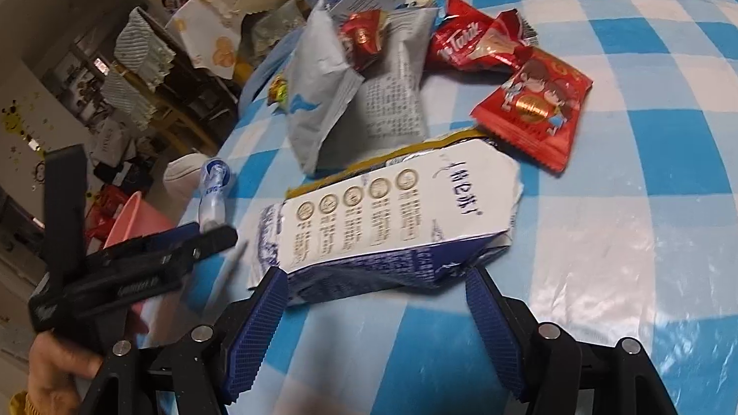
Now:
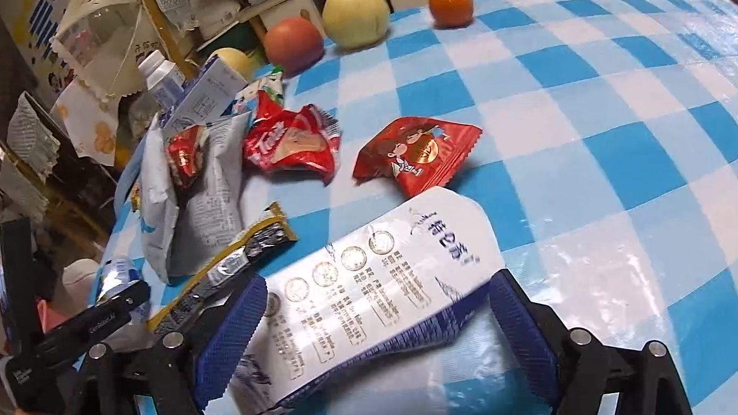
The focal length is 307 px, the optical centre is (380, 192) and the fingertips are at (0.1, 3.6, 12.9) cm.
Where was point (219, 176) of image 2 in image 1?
[405, 61]
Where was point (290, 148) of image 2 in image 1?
[492, 47]
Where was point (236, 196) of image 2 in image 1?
[417, 89]
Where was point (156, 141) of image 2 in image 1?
[323, 20]
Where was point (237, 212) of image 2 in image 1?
[419, 105]
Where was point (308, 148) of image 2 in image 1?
[511, 52]
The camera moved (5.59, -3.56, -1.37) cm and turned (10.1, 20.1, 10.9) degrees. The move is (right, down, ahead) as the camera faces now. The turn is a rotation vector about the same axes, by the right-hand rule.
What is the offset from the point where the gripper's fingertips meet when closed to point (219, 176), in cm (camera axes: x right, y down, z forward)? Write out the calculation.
In image 1: (405, 61)
Lens distortion: too large to triangulate
Depth by eye ≈ 20.6 cm
Right of the camera ≈ -12.0 cm
Down from the camera ≈ -1.2 cm
Offset = (right, down, depth) − fingertips = (-12.0, -1.2, 20.6) − (0.1, 3.6, 12.9) = (-12.1, -4.8, 7.7) cm
Between the fingers? no
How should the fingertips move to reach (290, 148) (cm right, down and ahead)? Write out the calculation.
In image 1: (492, 47)
Lens distortion: too large to triangulate
Depth by eye ≈ 21.4 cm
Right of the camera ≈ -6.5 cm
Down from the camera ≈ -3.3 cm
Offset = (right, down, depth) − fingertips = (-6.5, -3.3, 21.4) − (0.1, 3.6, 12.9) = (-6.6, -6.9, 8.5) cm
Between the fingers? no
